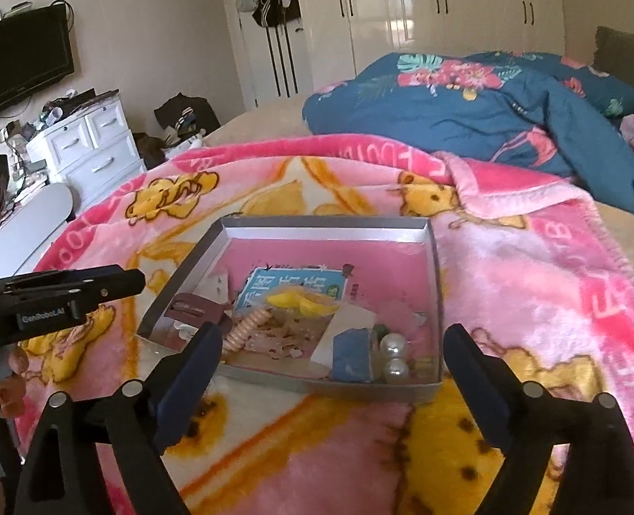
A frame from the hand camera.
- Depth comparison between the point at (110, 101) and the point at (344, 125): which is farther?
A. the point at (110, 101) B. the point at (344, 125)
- A.
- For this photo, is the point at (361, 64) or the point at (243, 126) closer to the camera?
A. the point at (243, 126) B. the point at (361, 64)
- A.
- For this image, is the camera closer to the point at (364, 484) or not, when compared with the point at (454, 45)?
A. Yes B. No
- A.
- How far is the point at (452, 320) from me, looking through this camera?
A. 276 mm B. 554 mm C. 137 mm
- A.
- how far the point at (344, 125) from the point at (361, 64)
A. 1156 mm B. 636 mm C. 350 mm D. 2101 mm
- D.
